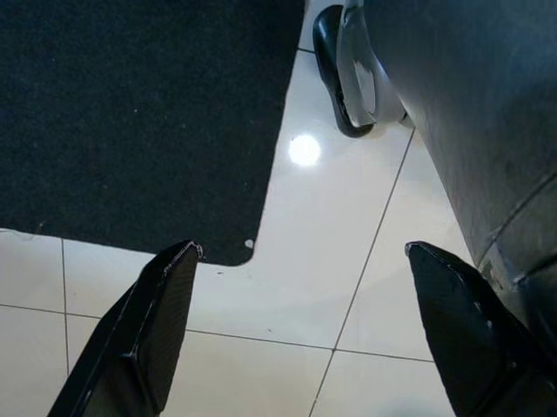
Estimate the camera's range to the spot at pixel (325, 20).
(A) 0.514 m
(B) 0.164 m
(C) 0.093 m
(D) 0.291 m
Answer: A
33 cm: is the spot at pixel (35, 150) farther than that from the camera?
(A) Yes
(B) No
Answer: A
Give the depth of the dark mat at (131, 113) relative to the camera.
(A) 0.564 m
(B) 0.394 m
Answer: A
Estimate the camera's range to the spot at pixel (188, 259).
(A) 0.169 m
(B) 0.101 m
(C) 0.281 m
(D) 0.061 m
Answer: B
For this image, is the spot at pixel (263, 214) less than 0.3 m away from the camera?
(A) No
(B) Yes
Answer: A
